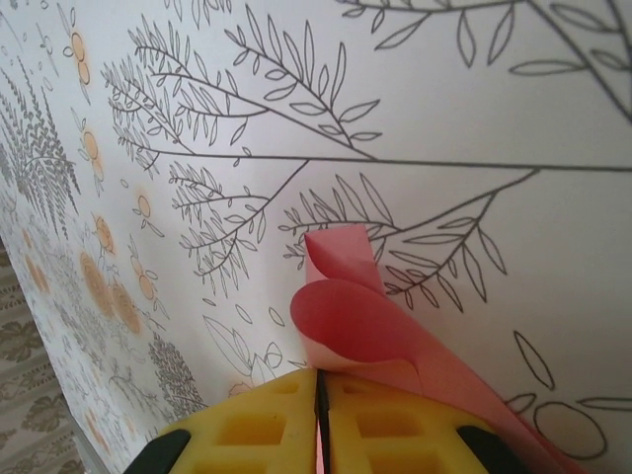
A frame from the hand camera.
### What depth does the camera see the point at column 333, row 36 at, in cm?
6.2

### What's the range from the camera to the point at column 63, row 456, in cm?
66.1

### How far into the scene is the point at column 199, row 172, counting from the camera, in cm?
10.3

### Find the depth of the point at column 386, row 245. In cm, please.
6.8

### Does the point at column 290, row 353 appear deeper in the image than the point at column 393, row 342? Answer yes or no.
yes

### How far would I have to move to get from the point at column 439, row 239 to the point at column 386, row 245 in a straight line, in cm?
1.0

